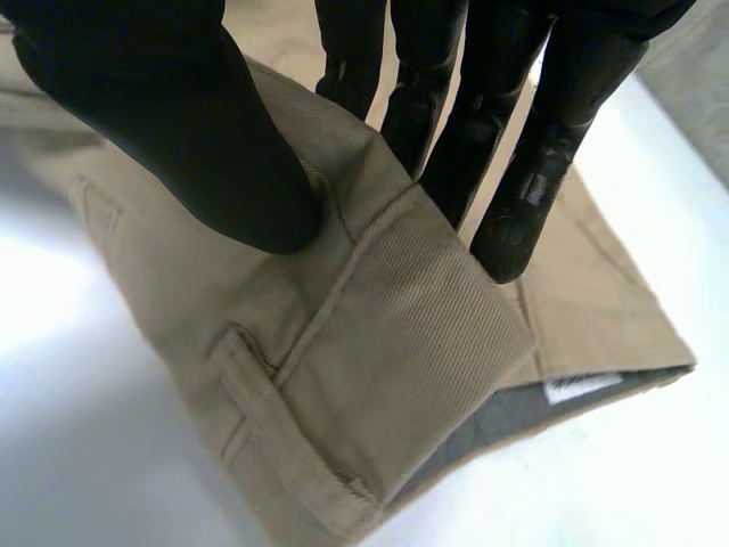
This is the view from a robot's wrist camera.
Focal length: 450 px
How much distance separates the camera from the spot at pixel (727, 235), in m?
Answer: ~0.567 m.
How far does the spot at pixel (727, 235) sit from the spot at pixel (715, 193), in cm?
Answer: ~6.4 cm.
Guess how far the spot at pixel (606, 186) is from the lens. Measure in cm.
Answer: ~52.8 cm.
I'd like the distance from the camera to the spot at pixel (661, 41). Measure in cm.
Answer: ~62.2 cm.
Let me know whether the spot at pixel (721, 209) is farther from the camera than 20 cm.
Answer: Yes.
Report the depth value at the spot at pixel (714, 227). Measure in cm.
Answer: ~56.6 cm.
